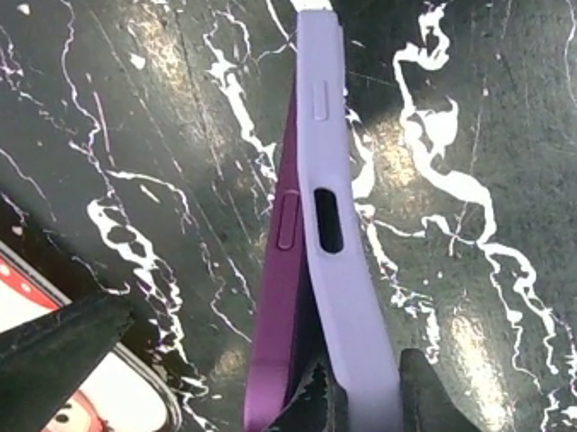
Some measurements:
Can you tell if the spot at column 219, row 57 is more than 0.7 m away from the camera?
No

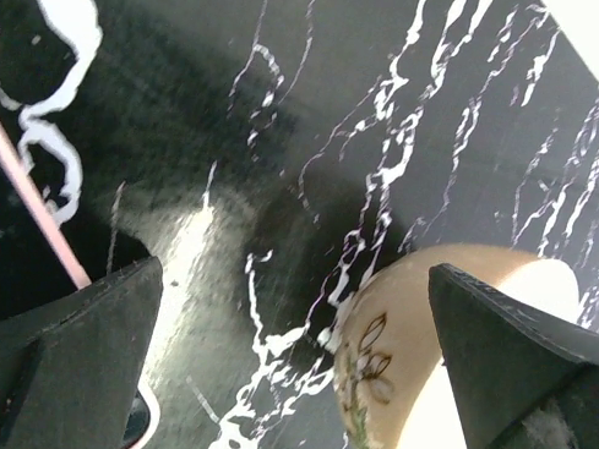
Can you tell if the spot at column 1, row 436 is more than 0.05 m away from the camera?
Yes

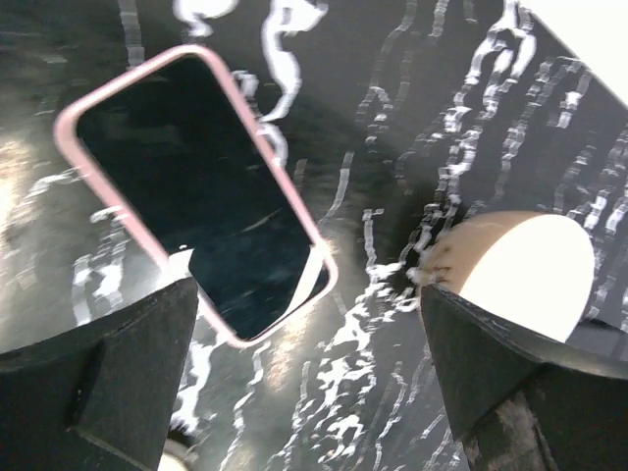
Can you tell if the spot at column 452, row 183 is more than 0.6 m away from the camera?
No

